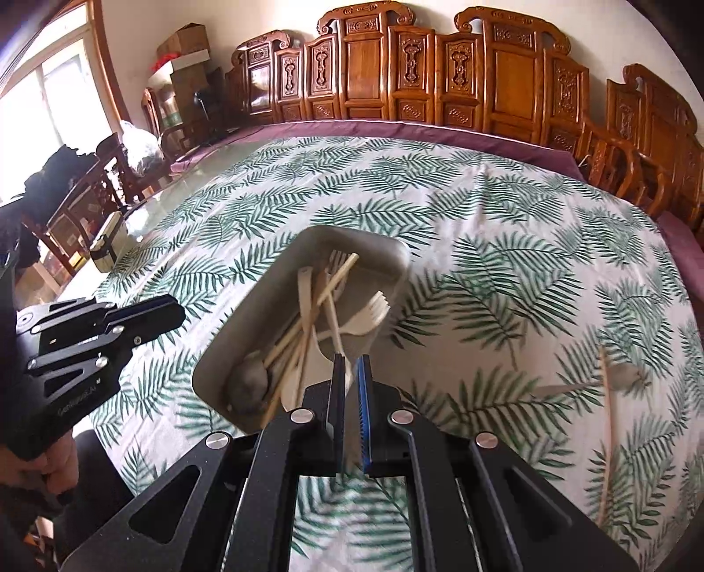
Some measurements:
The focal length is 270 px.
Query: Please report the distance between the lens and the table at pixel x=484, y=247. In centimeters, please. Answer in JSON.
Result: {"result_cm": 31.0}
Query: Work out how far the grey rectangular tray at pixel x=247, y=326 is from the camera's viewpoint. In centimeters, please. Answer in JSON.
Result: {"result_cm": 23.8}
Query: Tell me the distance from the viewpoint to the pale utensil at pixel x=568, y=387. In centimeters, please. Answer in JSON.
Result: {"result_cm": 18.4}
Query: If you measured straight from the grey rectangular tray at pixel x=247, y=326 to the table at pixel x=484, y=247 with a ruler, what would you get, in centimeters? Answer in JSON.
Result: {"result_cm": 28.9}
